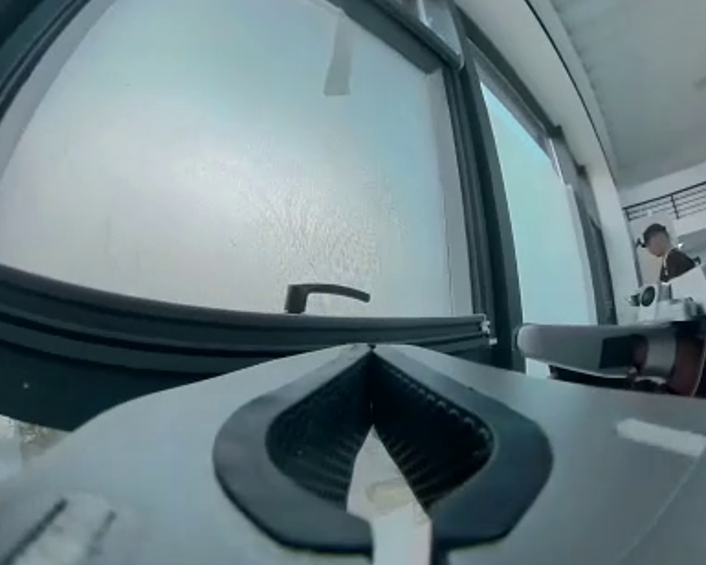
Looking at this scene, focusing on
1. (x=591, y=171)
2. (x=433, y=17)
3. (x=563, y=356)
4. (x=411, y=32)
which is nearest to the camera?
(x=563, y=356)

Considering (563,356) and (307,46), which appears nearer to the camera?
(563,356)

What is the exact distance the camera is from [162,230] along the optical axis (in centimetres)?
27.3

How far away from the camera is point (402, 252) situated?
1.637 feet

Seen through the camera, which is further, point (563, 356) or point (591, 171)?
point (591, 171)

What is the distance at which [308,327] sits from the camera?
0.323 m

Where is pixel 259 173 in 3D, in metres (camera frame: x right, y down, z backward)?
(-0.129, -0.143, -0.343)

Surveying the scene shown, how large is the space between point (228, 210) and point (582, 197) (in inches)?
90.06

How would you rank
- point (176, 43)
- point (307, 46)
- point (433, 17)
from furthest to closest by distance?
point (433, 17) → point (307, 46) → point (176, 43)

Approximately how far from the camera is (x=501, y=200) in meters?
0.572

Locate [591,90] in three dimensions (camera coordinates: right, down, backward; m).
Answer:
(1.802, -1.301, -1.304)

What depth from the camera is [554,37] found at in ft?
3.152

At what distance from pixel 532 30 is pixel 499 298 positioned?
4.997ft

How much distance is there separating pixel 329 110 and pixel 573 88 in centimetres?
199.6

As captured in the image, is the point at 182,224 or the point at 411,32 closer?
the point at 182,224

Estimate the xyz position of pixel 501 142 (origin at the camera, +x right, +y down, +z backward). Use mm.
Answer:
(573, -510, -873)

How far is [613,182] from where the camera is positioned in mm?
2030

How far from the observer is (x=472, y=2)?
2.664 feet

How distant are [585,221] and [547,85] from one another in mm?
998

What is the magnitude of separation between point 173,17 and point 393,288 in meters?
0.570

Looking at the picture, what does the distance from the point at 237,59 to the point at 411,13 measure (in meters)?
0.486

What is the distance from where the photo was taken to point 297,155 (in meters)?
0.379

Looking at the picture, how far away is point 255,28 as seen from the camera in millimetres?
332
